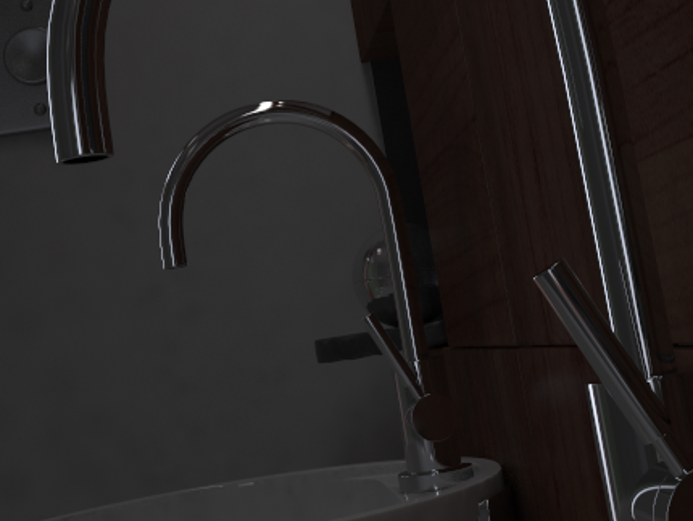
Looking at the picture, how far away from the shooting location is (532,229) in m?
0.84

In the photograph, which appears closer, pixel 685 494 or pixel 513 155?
pixel 685 494

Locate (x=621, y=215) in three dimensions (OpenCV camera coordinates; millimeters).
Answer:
(90, -15, 469)

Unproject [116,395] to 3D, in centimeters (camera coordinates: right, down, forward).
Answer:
(-25, 14, 155)

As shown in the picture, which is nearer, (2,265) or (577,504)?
(577,504)

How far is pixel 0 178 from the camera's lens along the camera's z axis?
156 cm

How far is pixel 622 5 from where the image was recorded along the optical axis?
0.59m

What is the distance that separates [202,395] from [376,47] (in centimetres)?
42

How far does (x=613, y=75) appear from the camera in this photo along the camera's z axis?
47cm

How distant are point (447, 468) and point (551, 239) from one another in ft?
1.10

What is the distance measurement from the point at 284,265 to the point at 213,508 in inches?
14.4

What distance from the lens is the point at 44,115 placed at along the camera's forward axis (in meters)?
1.55

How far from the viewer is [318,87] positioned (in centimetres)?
159

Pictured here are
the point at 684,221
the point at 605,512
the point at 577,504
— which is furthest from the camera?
the point at 577,504

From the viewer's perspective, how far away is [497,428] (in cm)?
108

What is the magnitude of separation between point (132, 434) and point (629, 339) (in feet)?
3.73

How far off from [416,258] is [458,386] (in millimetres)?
168

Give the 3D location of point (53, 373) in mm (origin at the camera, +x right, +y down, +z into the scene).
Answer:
(-314, 120, 1547)

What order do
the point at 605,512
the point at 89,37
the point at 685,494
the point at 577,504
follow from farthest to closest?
1. the point at 577,504
2. the point at 605,512
3. the point at 89,37
4. the point at 685,494

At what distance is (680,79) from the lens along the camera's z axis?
1.76 feet

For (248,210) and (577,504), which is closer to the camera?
(577,504)

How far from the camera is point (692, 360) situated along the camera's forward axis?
0.58 meters

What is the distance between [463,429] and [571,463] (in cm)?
41
